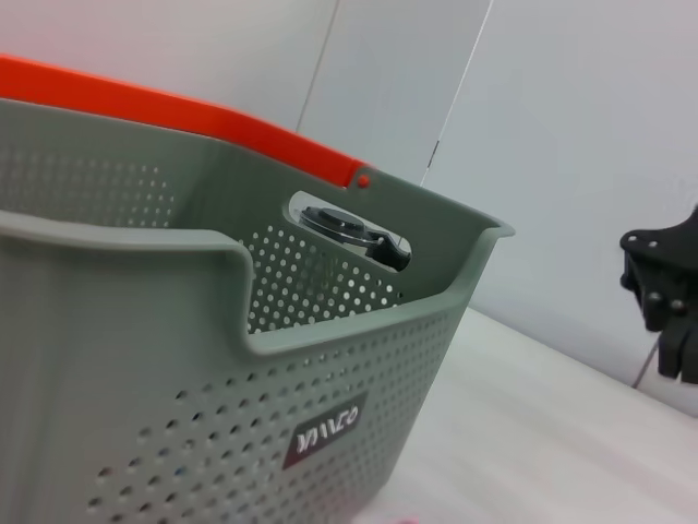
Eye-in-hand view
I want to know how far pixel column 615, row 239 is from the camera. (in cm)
~87.0 centimetres.
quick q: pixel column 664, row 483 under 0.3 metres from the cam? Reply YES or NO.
NO.
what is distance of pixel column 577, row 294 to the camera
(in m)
~0.899 metres.
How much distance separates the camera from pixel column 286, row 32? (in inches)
~22.8 inches.
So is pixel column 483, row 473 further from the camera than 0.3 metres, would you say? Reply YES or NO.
YES.
